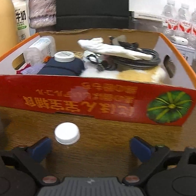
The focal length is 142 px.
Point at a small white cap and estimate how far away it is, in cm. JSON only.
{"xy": [67, 133], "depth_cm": 15.9}
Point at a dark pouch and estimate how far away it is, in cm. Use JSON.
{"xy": [64, 66], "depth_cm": 24.1}
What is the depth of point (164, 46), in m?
0.257
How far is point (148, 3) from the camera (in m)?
0.412
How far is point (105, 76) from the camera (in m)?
0.183
